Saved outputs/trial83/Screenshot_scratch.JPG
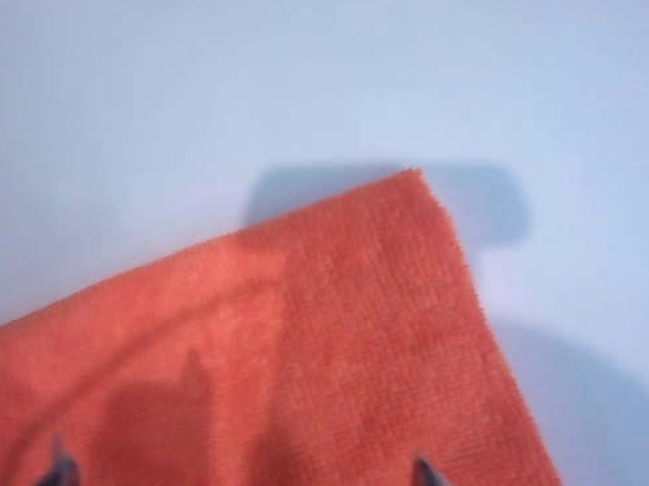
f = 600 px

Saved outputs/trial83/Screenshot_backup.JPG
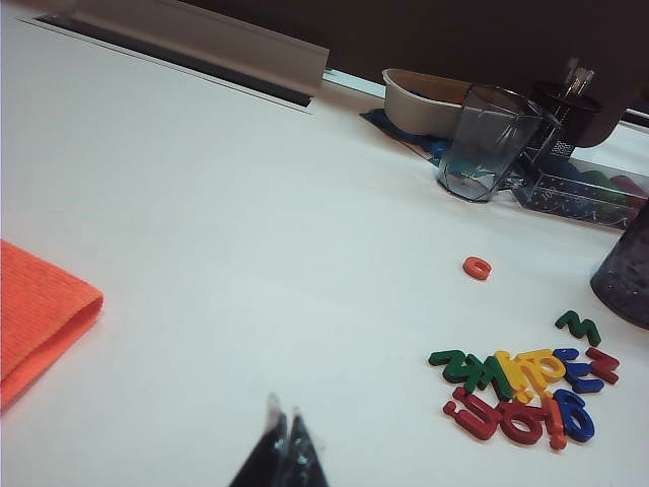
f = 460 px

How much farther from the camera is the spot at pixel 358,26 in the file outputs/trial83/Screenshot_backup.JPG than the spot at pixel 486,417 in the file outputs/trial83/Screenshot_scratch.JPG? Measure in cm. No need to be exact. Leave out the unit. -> 48
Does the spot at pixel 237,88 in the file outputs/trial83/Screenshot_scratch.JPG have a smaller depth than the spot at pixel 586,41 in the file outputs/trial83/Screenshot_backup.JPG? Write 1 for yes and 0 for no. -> 1
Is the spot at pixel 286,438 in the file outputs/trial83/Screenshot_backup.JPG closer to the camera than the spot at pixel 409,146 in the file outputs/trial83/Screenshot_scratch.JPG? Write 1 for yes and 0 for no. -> 1
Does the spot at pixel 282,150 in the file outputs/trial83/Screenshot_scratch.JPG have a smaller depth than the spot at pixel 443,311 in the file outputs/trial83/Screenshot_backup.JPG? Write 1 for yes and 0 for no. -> 1
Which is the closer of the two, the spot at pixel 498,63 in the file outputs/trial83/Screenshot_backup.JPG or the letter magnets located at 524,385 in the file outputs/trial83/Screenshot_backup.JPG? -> letter magnets located at 524,385 in the file outputs/trial83/Screenshot_backup.JPG
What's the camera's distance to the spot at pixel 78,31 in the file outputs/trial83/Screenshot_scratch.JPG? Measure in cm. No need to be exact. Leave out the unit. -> 21
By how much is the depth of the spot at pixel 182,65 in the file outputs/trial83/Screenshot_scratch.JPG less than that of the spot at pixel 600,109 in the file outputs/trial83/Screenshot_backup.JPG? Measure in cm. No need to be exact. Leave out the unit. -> 36
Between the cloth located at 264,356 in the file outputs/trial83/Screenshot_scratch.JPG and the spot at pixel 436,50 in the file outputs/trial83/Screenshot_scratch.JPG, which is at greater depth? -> spot at pixel 436,50 in the file outputs/trial83/Screenshot_scratch.JPG
